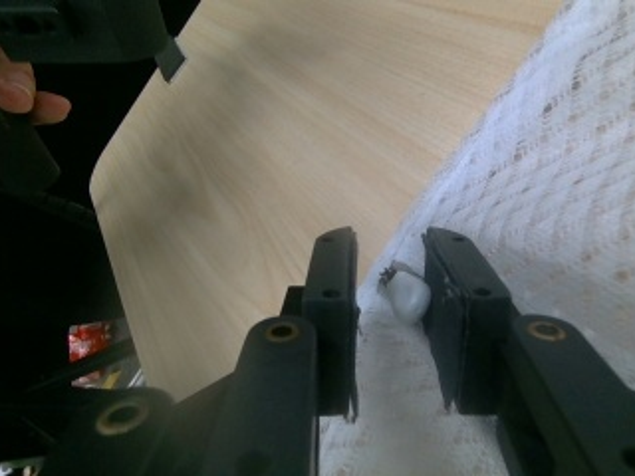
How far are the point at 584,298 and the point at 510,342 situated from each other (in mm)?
39

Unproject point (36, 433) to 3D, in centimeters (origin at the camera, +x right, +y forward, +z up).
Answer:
(-70.7, 114.6, -49.5)

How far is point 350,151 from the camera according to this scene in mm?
156

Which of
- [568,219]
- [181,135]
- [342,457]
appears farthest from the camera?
[181,135]

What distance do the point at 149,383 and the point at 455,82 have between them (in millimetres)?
173

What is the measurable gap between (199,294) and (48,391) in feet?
4.205

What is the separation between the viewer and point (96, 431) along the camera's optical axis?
0.057m

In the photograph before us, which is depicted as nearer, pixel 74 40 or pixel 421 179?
pixel 74 40

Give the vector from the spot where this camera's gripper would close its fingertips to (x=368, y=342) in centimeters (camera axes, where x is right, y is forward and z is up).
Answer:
(-0.4, 1.0, -2.3)

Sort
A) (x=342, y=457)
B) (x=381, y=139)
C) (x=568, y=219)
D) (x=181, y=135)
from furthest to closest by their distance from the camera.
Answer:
(x=181, y=135) → (x=381, y=139) → (x=342, y=457) → (x=568, y=219)

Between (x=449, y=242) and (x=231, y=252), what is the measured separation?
0.380 feet

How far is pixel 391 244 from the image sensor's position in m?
0.127

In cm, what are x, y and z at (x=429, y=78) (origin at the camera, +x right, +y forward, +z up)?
(3.8, 14.2, 5.4)

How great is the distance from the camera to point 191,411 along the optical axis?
0.063m

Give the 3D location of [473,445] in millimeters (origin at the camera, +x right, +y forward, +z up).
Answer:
(30, 81, -40)

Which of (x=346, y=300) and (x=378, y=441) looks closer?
(x=346, y=300)

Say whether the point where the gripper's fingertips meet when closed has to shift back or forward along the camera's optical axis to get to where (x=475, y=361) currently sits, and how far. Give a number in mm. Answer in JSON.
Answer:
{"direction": "back", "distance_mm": 42}

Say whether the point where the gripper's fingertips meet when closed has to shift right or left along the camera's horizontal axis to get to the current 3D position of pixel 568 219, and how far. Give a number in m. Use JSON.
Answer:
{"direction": "right", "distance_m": 0.040}

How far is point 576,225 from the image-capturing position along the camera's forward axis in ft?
0.306

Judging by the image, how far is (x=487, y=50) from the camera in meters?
0.130

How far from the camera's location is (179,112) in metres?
0.268

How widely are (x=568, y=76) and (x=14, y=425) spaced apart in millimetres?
1387

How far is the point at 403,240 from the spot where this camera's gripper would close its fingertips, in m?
0.015

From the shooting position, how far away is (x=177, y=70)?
29.1 cm

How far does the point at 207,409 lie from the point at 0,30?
3.86 inches

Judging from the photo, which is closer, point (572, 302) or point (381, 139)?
point (572, 302)

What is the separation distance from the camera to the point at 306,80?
0.190 meters
